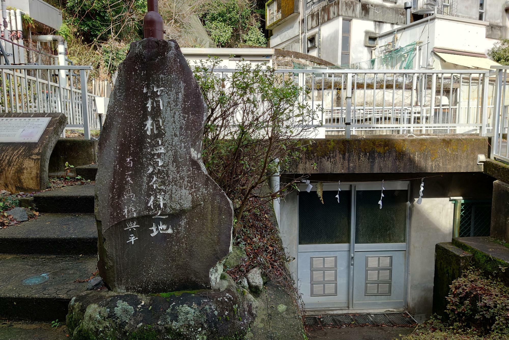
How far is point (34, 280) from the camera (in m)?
3.03
